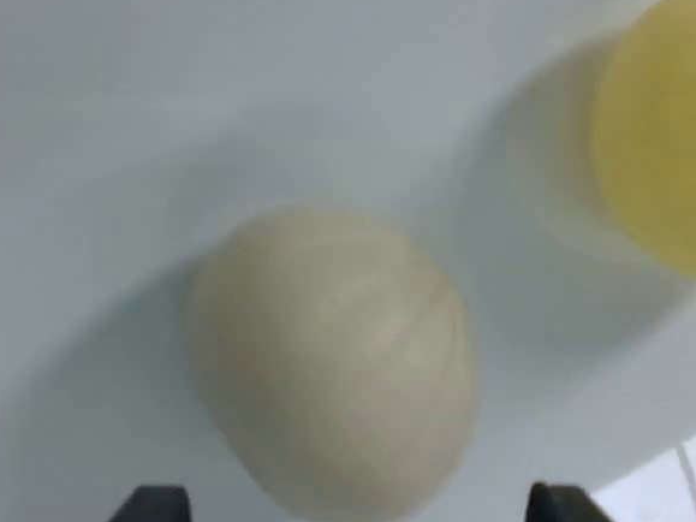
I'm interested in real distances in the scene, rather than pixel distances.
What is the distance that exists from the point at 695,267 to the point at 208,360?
0.088m

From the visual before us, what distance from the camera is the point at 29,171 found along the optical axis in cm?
17.8

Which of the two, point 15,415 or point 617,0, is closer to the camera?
point 15,415

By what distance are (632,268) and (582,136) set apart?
0.029 meters

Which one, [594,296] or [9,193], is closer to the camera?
[9,193]

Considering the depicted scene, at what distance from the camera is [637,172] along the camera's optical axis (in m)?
0.189

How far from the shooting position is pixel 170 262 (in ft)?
0.616

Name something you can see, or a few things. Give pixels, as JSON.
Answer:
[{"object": "cream bun", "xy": [332, 361]}]

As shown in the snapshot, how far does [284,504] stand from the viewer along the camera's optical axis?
7.11 inches

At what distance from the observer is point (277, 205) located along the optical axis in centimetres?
19.3

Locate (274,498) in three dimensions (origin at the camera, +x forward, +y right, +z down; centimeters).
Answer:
(18.0, -1.2, 4.0)

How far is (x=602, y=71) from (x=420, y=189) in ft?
0.126

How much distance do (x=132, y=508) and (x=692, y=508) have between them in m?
0.158

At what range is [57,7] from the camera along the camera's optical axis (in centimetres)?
17.6

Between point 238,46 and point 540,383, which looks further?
point 540,383

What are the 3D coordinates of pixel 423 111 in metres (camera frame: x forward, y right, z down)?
(0.199, 0.014, -0.027)

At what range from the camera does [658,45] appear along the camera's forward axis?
185 mm

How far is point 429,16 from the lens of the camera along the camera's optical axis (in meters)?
0.197
